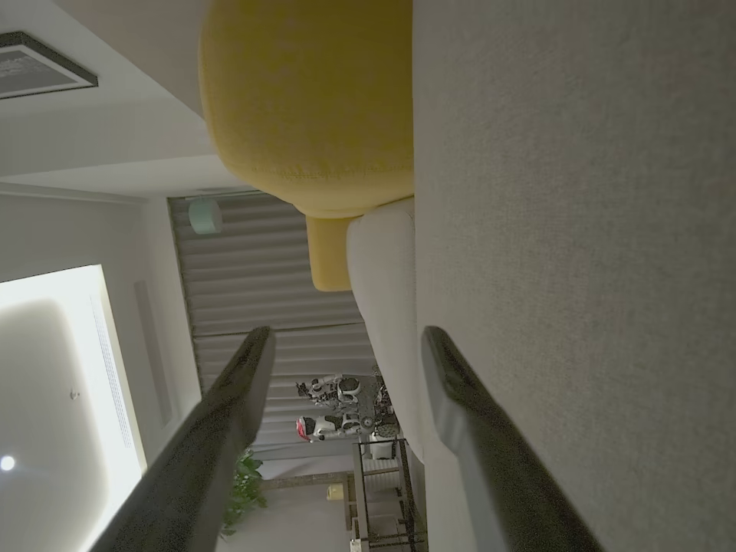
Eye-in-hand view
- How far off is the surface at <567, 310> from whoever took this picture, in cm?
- 16.5 cm
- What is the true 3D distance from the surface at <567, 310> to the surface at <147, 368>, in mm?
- 4166 mm
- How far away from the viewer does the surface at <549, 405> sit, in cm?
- 17.9 cm
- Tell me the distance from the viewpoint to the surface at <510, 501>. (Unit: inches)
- 2.4 in
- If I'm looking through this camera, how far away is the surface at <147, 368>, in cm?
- 354.3 cm
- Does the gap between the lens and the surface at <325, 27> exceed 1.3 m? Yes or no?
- no
